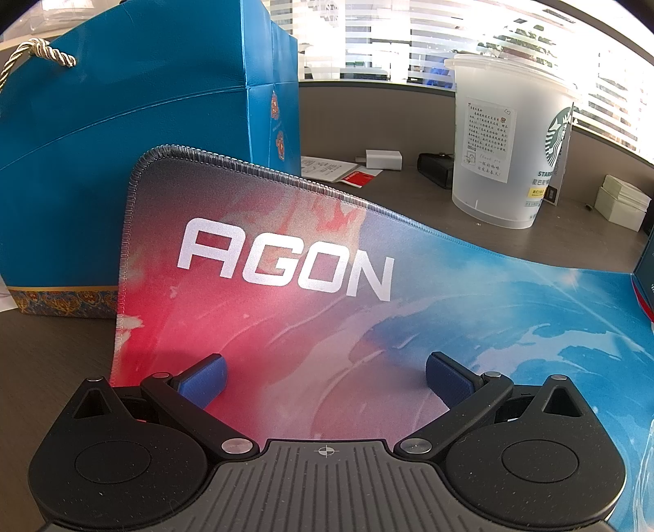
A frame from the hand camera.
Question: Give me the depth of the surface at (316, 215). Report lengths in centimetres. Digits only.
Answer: 15.5

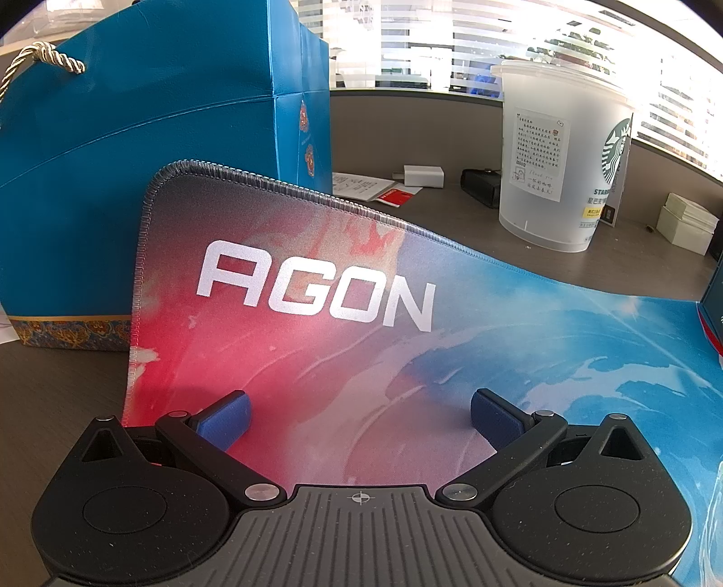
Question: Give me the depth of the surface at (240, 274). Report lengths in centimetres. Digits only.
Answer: 13.9

